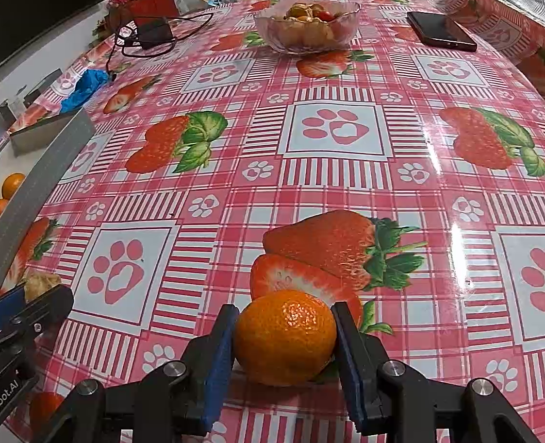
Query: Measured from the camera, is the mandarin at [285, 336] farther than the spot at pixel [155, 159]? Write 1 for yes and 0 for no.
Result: 0
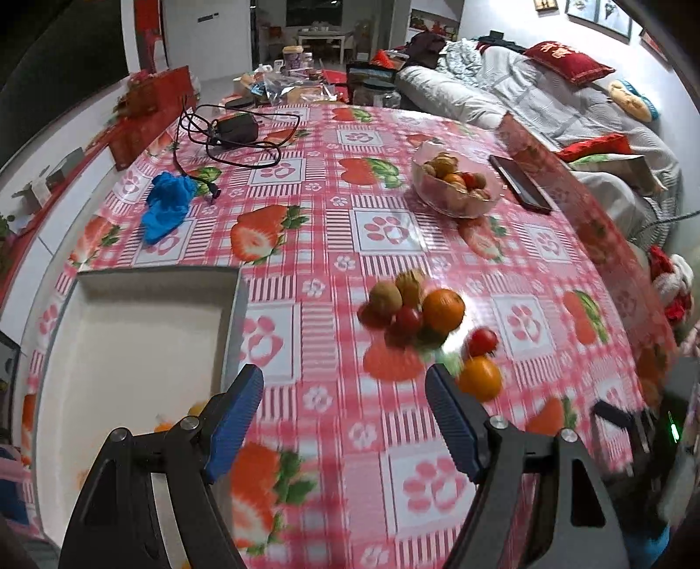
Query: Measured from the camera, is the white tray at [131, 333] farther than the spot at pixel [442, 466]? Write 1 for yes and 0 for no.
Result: 1
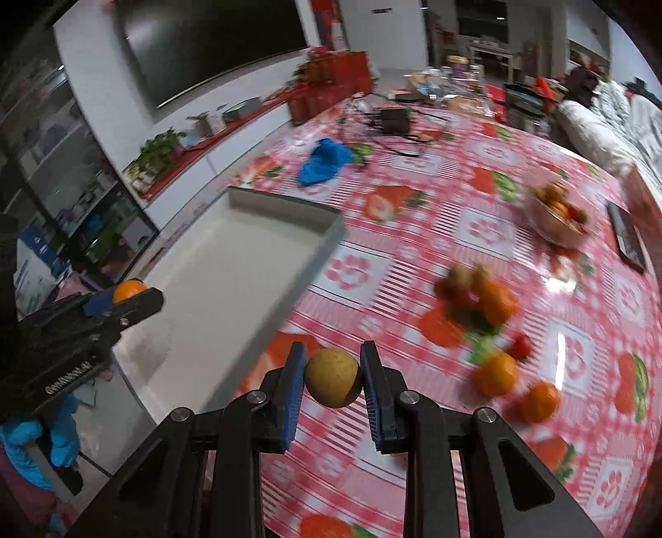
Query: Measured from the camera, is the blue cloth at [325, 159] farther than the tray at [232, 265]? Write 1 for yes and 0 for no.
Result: 1
